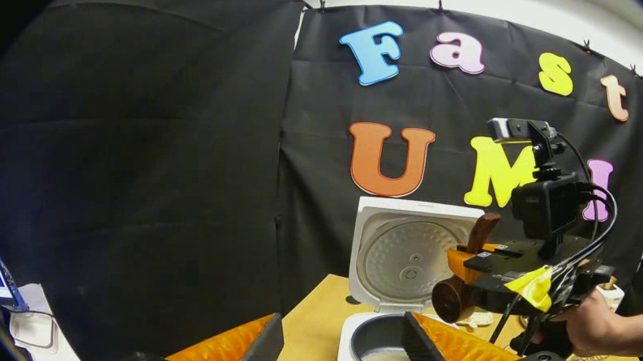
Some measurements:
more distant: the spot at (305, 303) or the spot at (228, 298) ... the spot at (228, 298)
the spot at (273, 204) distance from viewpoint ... 97.0cm
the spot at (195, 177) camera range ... 70.1cm
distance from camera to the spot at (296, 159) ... 96.9cm
